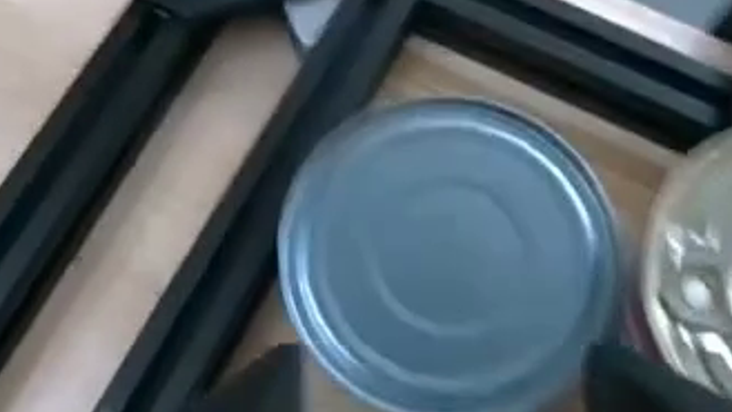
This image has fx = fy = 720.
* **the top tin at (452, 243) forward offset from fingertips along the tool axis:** 0.077 meters
